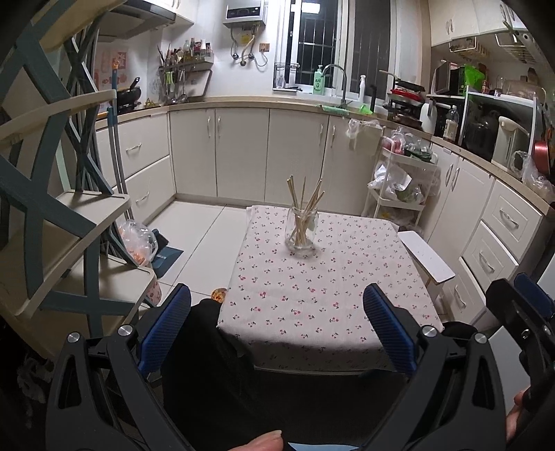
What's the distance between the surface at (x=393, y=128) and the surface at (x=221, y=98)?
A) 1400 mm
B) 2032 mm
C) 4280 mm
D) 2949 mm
A
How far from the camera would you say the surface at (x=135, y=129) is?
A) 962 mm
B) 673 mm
A
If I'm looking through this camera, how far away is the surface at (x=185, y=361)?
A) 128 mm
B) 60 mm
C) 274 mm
C
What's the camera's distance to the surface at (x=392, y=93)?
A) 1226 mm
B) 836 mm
A
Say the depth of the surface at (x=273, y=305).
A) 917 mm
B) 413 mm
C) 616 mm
B
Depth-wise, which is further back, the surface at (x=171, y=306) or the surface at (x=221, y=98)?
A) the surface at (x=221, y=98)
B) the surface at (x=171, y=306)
A
